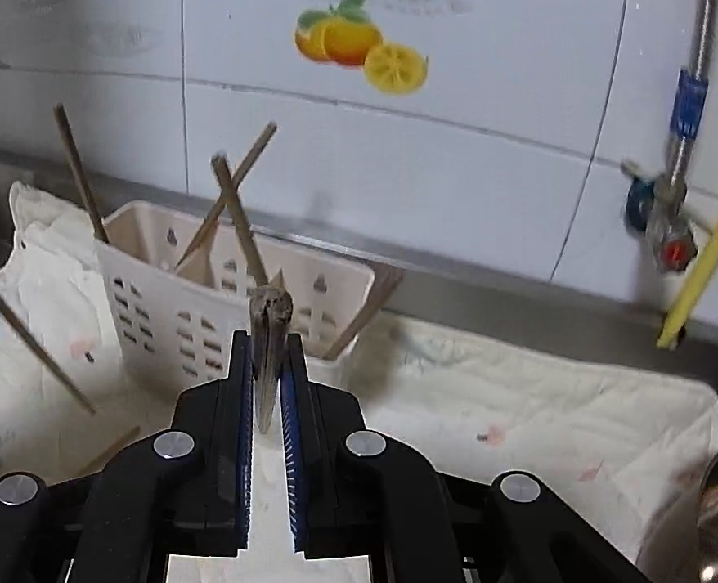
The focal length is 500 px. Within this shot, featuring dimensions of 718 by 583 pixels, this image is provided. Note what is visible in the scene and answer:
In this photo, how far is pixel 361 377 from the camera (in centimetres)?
43.4

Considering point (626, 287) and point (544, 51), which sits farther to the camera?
point (626, 287)

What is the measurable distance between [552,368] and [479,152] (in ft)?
0.618

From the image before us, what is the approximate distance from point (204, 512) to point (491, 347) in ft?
1.209

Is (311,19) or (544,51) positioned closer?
(544,51)

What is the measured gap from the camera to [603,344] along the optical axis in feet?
1.281

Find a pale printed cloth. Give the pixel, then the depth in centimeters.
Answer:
[507, 402], 41.6 centimeters

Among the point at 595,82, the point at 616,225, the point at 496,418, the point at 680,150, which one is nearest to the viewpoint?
the point at 680,150

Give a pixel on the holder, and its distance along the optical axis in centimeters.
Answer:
(180,312), 31.7 centimeters

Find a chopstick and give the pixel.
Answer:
(266, 320)

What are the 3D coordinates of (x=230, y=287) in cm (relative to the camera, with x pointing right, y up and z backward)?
(-9.8, 0.2, -37.6)

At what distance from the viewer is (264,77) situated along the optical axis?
0.357 metres

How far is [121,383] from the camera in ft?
1.291

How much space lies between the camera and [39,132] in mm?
445

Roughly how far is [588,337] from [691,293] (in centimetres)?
9.9

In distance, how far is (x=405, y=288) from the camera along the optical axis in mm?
407

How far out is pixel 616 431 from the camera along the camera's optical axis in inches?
15.60

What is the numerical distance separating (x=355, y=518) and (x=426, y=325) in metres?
0.350

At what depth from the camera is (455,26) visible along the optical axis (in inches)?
11.95

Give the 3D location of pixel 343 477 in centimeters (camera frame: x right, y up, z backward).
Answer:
(-0.2, -3.0, -7.8)
